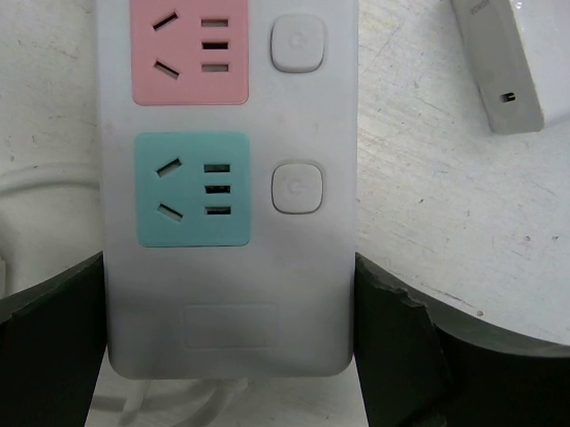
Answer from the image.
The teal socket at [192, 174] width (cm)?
approx. 3.4 cm
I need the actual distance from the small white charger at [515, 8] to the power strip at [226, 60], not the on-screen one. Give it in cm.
approx. 8.9 cm
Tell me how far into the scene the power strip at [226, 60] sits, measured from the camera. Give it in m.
approx. 0.115 m
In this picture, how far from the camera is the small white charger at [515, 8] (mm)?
approx. 120 mm
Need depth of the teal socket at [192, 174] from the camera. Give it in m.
approx. 0.118 m
